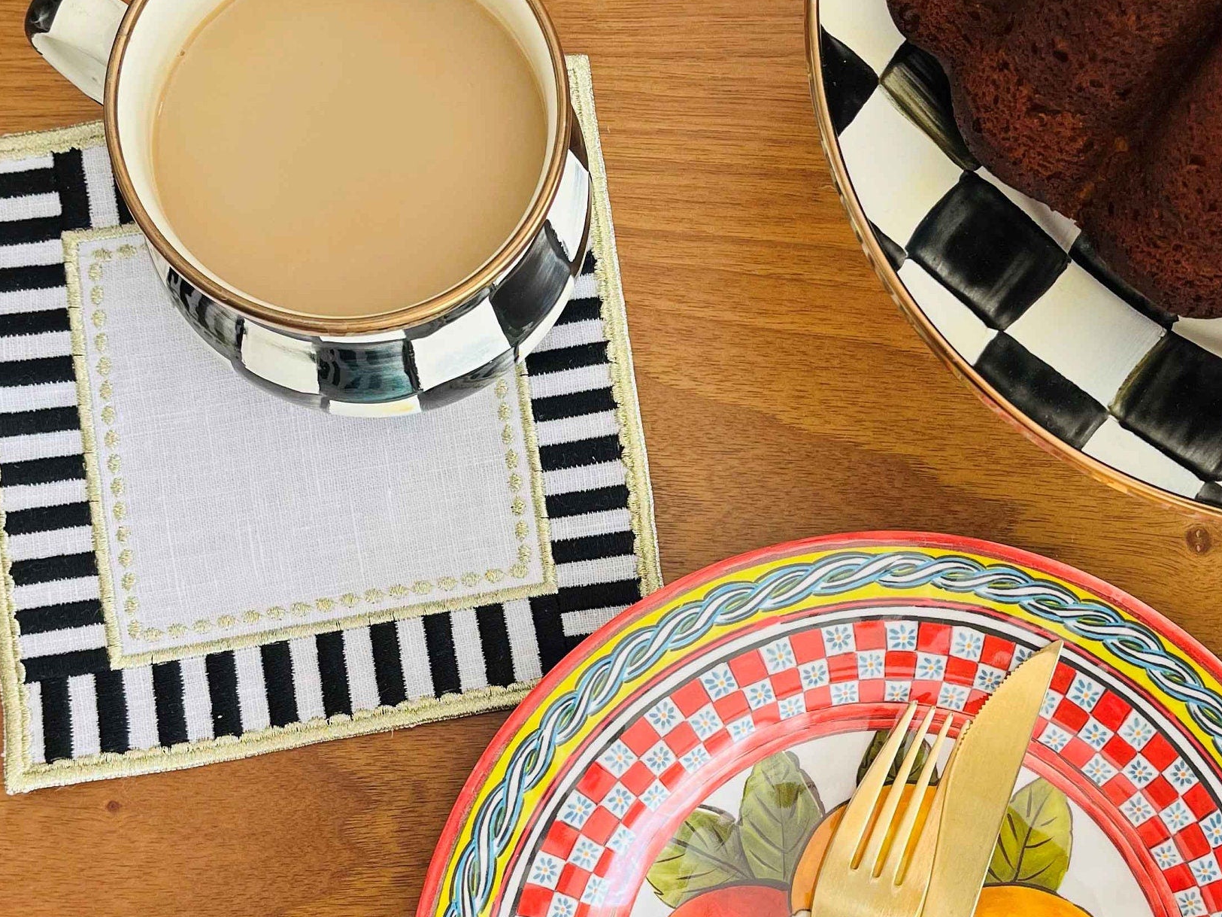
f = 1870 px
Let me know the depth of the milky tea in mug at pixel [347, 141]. It's 41.6 cm away.
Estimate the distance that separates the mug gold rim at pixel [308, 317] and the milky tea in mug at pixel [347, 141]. Looks like 5.7 cm.
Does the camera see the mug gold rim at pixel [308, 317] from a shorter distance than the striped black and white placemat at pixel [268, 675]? Yes
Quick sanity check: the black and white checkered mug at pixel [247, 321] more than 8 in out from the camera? Yes
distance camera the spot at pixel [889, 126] Its depth is about 41.5 cm.
